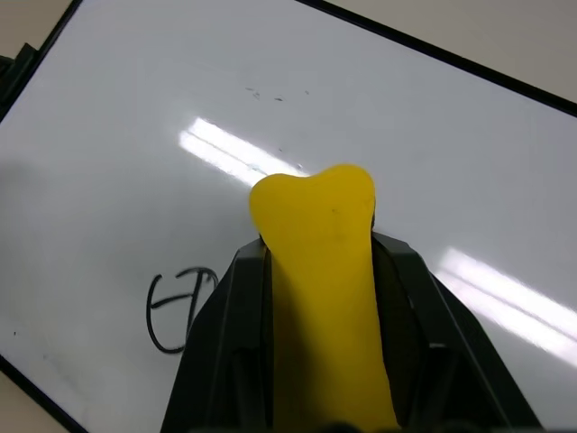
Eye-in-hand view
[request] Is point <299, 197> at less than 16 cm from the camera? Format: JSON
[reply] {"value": true}
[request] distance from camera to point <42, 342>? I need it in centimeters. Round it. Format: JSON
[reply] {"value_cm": 15}
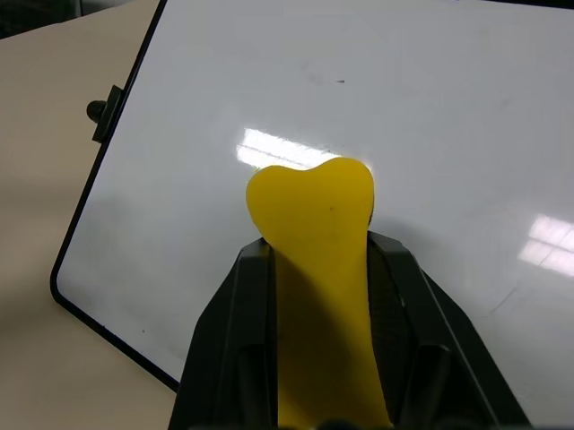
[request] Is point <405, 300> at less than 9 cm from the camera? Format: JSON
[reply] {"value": true}
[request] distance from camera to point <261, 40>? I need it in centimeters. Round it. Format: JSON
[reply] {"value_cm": 17}
